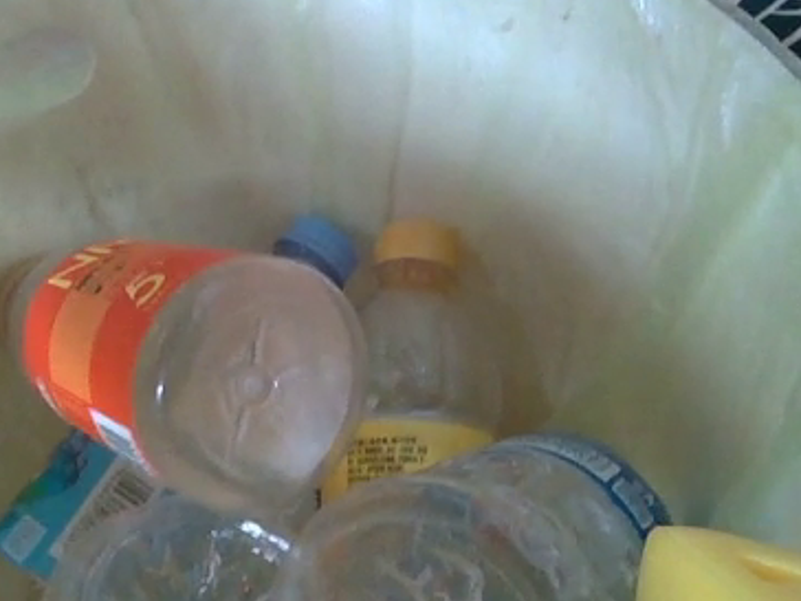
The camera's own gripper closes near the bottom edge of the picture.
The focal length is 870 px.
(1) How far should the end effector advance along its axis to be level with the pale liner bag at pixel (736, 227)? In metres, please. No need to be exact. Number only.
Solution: 0.12
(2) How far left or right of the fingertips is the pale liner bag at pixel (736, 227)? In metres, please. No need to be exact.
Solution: 0.10 right
